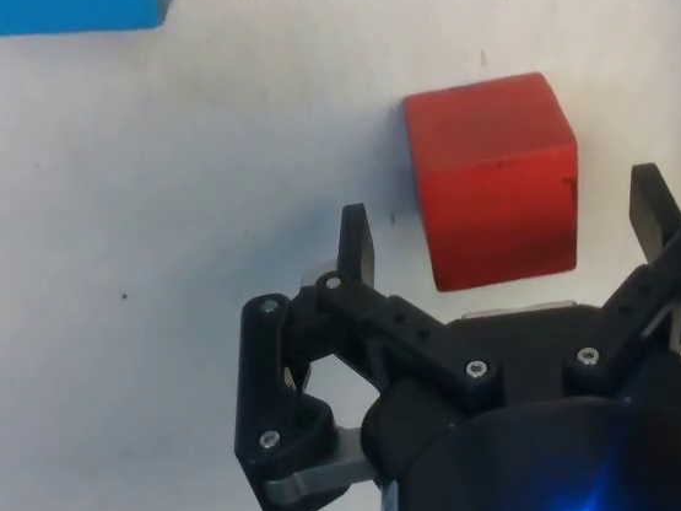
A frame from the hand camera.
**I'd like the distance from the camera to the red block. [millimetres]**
Approx. 220 mm.

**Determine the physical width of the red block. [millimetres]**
Approx. 47 mm.

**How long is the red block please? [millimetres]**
Approx. 67 mm.

